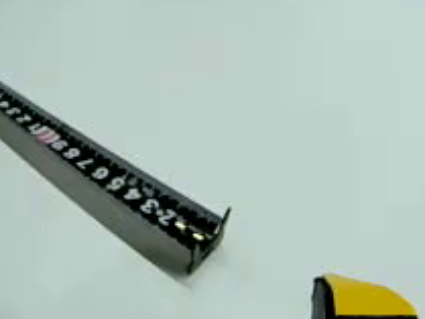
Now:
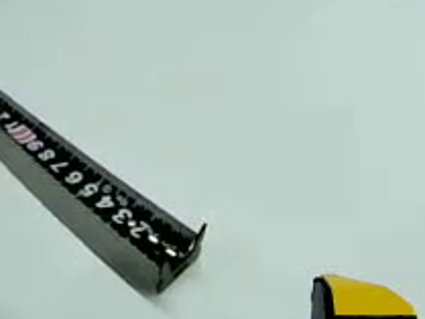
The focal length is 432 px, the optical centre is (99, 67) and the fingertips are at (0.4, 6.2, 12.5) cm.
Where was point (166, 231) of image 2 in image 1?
[192, 218]
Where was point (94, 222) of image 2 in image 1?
[123, 213]
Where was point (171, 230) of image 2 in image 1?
[197, 216]
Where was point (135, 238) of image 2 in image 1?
[164, 225]
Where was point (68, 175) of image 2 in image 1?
[94, 171]
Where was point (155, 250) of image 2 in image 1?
[184, 235]
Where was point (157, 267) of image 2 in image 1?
[188, 249]
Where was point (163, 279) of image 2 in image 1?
[194, 261]
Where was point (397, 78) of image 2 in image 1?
[392, 72]
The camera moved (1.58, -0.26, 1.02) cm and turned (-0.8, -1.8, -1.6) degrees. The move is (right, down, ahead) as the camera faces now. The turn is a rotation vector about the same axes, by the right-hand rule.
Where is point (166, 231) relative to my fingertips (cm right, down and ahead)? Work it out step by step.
Same point in image 1: (192, 218)
Lens distortion: noticeable, but triangulation still works here
With the camera's turn undone = (192, 218) rotated by (0.8, 1.8, 1.6) degrees = (202, 215)
Shift in x = 202 − 166 = 36 px
Pixels from centre = 202 − 99 = 103 px
Depth = (focal length × move right − pixels from centre × move ahead) ÷ shift = (432 × 1.58 − 103 × 1.02) ÷ 36 = (682.56 − 105.06) ÷ 36 = 577.5 ÷ 36 = 16.0 cm
Right of the camera ≈ 2.7 cm
Down from the camera ≈ 6.5 cm
From the fingertips = (right, down, depth) − fingertips = (2.7, 6.5, 16.0) − (0.4, 6.2, 12.5) = (2.3, 0.3, 3.5) cm
Between the fingers? no
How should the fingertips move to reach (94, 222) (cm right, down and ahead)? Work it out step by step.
Same point in image 1: (123, 213)
Lens distortion: small
With the camera's turn undone = (123, 213) rotated by (0.8, 1.8, 1.6) degrees = (133, 207)
Shift in x = 133 − 94 = 39 px
Pixels from centre = 133 − 99 = 34 px
Depth = (focal length × move right − pixels from centre × move ahead) ÷ shift = (432 × 1.58 − 34 × 1.02) ÷ 39 = (682.56 − 34.68) ÷ 39 = 647.88 ÷ 39 = 16.6 cm
Right of the camera ≈ -0.2 cm
Down from the camera ≈ 6.2 cm
From the fingertips = (right, down, depth) − fingertips = (-0.2, 6.2, 16.6) − (0.4, 6.2, 12.5) = (-0.6, 0.0, 4.1) cm
Between the fingers? no
